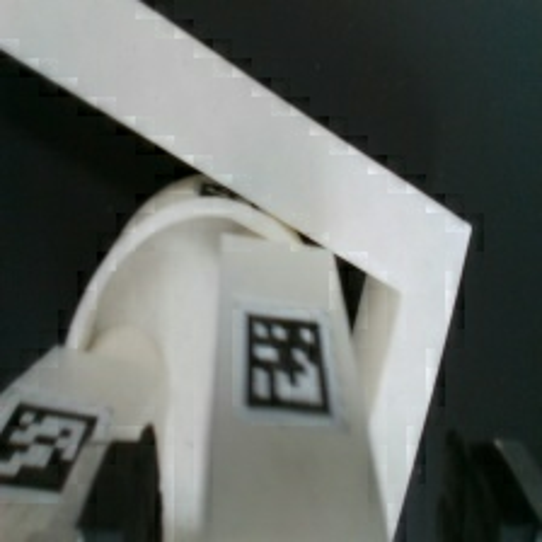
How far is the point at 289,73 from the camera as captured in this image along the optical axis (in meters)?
0.148

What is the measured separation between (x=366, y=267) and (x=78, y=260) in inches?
4.25

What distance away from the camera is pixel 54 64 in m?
0.110

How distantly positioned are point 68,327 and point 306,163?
10.0cm

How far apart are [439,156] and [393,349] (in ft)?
0.183

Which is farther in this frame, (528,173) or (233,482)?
(528,173)

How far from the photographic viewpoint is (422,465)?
182 mm

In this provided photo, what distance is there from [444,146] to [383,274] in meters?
0.053

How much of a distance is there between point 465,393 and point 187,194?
0.453 feet

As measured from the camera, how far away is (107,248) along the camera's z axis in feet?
0.485

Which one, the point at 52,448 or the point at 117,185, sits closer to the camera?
the point at 52,448

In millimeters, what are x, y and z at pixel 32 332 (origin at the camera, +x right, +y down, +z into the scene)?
(-94, 14, 149)

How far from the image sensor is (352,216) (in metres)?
0.128

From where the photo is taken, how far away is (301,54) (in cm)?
14.8

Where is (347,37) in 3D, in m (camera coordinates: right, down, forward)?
(0.028, -0.050, 0.150)

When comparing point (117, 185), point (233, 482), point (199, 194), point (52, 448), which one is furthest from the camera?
point (117, 185)

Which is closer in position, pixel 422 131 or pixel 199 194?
pixel 199 194

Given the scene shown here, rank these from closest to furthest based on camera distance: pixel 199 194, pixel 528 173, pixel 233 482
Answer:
1. pixel 233 482
2. pixel 199 194
3. pixel 528 173

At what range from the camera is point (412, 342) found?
0.138 meters

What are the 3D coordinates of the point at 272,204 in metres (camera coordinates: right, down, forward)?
(-0.001, -0.011, 0.124)

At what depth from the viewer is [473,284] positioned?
0.172 metres

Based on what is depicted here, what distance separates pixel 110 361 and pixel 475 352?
0.511ft

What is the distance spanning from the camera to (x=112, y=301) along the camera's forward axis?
13.8 cm
